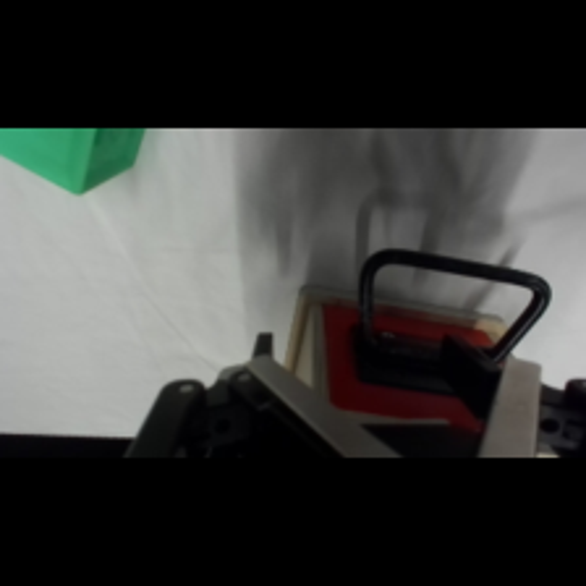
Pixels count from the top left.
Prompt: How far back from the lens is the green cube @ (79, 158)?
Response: 13.4 cm

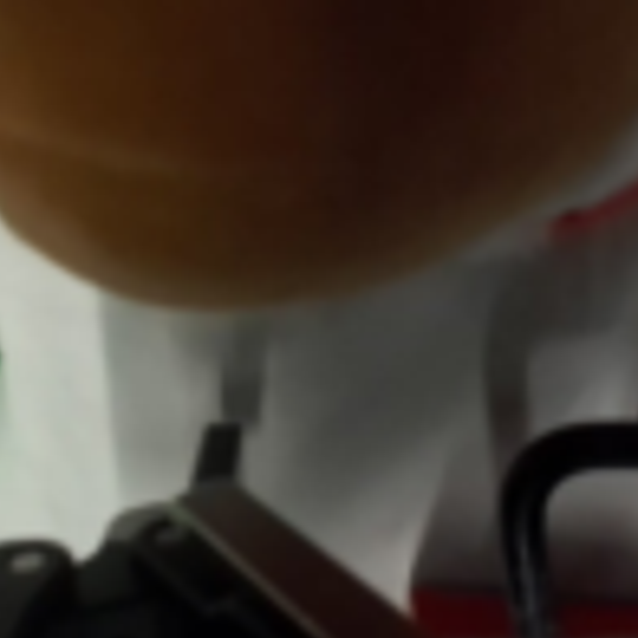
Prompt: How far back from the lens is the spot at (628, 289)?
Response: 15.5 cm

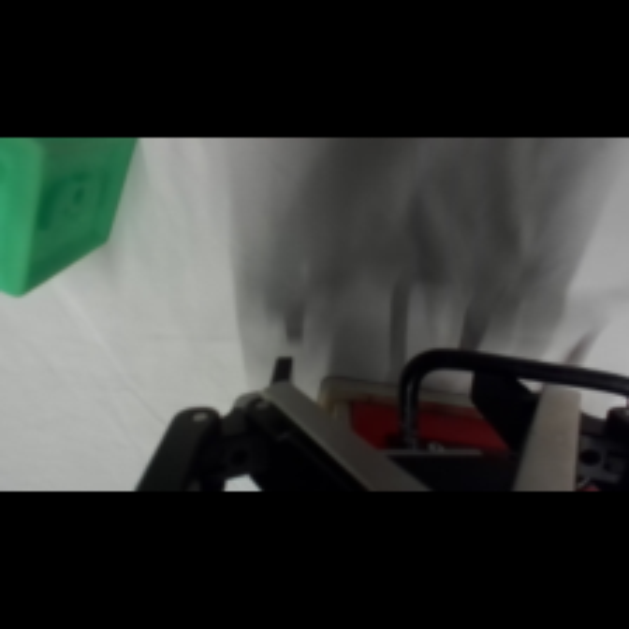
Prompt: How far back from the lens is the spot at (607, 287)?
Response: 15.5 cm

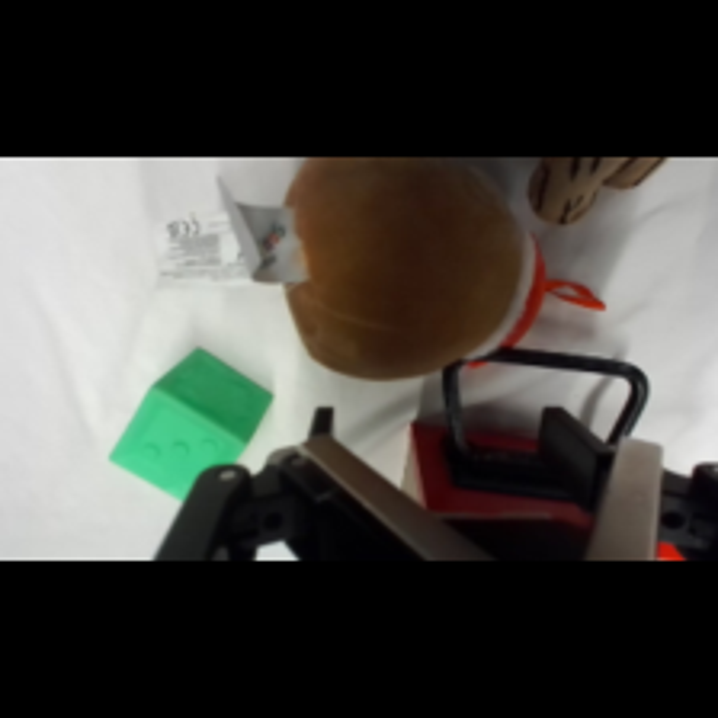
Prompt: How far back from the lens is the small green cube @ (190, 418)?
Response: 19.5 cm

